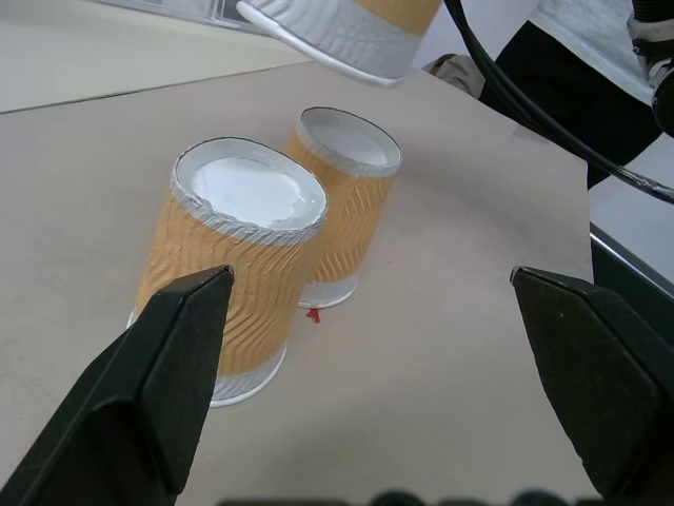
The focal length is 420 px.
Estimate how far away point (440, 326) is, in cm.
26.4
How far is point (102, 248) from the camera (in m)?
0.210
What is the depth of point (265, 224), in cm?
13.3
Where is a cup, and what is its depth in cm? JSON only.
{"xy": [244, 208], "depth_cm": 13.4}
